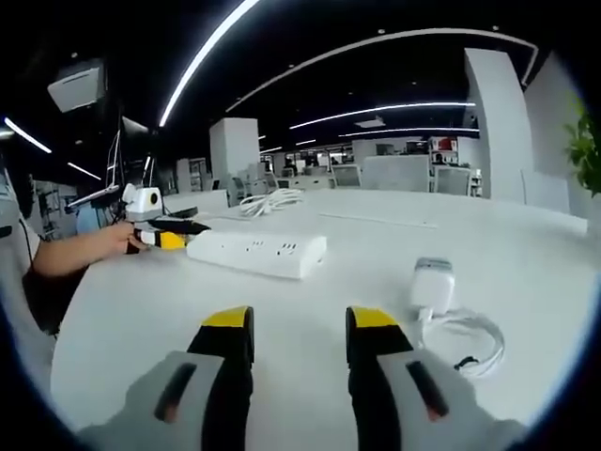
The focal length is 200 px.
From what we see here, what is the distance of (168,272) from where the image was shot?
246 millimetres

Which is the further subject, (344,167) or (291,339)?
(344,167)

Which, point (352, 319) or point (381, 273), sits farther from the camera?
point (381, 273)

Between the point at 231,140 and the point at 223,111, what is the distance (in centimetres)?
87.0

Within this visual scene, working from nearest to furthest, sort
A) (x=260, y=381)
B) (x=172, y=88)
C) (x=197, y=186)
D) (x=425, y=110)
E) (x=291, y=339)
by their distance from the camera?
(x=260, y=381), (x=291, y=339), (x=172, y=88), (x=425, y=110), (x=197, y=186)

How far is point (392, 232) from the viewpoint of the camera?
32.5 centimetres

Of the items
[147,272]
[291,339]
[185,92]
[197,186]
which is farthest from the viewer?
[197,186]

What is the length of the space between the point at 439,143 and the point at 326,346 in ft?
17.69

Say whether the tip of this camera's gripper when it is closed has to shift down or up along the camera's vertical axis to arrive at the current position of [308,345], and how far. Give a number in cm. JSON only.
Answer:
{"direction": "down", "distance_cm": 2.8}

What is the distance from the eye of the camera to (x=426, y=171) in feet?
3.15

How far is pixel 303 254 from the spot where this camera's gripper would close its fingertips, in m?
0.09

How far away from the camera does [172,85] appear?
2.36 meters

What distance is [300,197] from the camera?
0.69 metres

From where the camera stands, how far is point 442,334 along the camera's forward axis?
97 mm

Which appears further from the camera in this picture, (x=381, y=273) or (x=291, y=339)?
(x=381, y=273)

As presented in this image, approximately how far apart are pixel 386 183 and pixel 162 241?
48.60 inches

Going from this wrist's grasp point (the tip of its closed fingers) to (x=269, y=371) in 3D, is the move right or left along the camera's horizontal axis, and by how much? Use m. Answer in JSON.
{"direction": "left", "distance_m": 0.030}

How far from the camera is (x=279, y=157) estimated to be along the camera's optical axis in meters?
5.47

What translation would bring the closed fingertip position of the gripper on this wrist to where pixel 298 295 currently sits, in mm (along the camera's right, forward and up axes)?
(-13, 54, -13)

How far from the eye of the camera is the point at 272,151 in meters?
5.52

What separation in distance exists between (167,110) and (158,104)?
11.46 inches

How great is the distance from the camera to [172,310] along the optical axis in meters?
0.16

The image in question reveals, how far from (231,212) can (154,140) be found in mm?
1504

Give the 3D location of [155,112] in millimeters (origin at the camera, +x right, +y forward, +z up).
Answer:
(-3259, 3058, 2529)

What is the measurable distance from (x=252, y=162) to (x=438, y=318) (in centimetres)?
486.1

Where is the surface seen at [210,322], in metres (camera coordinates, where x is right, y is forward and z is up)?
(-0.046, 0.086, -0.051)

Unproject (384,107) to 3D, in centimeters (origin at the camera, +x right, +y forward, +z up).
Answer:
(201.9, 382.4, 277.5)
